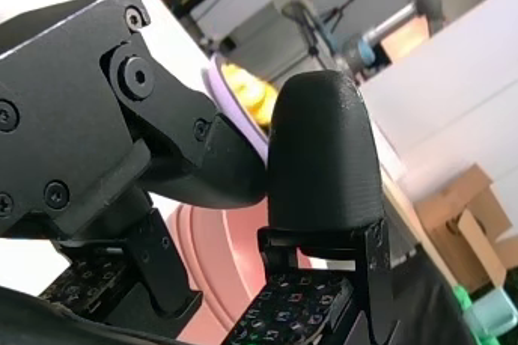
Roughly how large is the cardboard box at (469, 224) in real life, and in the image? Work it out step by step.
Actual size ≈ 40.8 cm
Endpoints: (445, 185), (504, 280)
Apparent size = √((504 − 445)² + (280 − 185)²) = 112 px
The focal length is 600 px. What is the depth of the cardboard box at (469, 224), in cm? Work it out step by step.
Distance = focal length × actual size / apparent size = 600 × 40.8 / 112 = 218.6 cm
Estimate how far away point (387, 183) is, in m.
1.924
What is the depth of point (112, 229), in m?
0.121
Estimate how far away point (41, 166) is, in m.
0.079
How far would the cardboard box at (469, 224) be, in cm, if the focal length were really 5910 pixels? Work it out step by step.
Distance = focal length × actual size / apparent size = 5910 × 40.8 / 112 = 2152.9 cm
